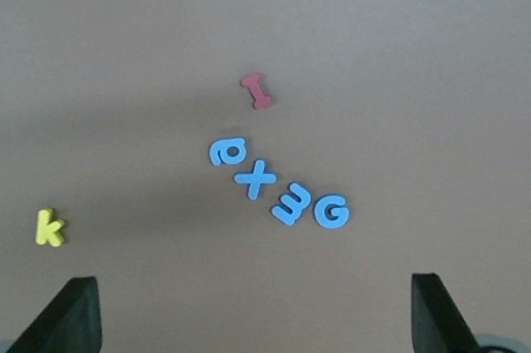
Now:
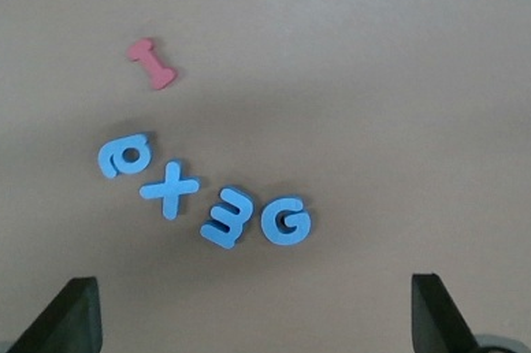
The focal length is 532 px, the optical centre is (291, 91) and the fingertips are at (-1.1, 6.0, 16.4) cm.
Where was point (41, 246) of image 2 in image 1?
[158, 207]
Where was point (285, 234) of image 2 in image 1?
[330, 220]
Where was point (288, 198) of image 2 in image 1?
[336, 195]
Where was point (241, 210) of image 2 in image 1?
[302, 199]
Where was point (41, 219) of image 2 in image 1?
[162, 188]
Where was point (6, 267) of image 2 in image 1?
[130, 218]
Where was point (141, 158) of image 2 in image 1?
[239, 154]
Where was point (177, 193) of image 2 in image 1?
[260, 182]
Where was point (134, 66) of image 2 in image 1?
[244, 91]
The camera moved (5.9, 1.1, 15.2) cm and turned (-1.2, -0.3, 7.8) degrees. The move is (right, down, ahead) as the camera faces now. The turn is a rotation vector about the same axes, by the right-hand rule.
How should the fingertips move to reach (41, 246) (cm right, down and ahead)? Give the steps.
Same point in image 1: (158, 207)
Lens distortion: small
Without the rotation = (158, 207) rotated by (1.2, 0.3, -7.8) degrees = (178, 212)
Parallax in x = 178 - 41 = 137 px
Pixels from centre = 178 - 291 = -113 px
Depth = (focal length · move right - pixels from centre · move ahead) / parallax = (532 · 5.9 - (-113) · 15.2) / 137 = (3138.8 - (-1717.6)) / 137 = 4856.4 / 137 = 35.4 cm
Right of the camera ≈ -16.9 cm
Down from the camera ≈ 10.5 cm
From the fingertips = (right, down, depth) - fingertips = (-16.9, 10.5, 35.4) - (-1.1, 6.0, 16.4) = (-15.8, 4.5, 19.0) cm
Between the fingers? no
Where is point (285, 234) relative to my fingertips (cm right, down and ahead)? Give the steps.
Same point in image 1: (330, 220)
Lens distortion: small
Without the rotation = (330, 220) rotated by (1.2, 0.3, -7.8) degrees = (349, 202)
Parallax in x = 349 - 285 = 64 px
Pixels from centre = 349 - 291 = 58 px
Depth = (focal length · move right - pixels from centre · move ahead) / parallax = (532 · 5.9 - 58 · 15.2) / 64 = (3138.8 - 881.6) / 64 = 2257.2 / 64 = 35.3 cm
Right of the camera = (x - centre x) · depth / focal length = (285 - 291) · 35.3 / 532 = -0.4 cm
Down from the camera = (y - centre y) · depth / focal length = (234 - 91) · 35.3 / 532 = 9.5 cm
From the fingertips = (right, down, depth) - fingertips = (-0.4, 9.5, 35.3) - (-1.1, 6.0, 16.4) = (0.7, 3.5, 18.9) cm
Between the fingers? no
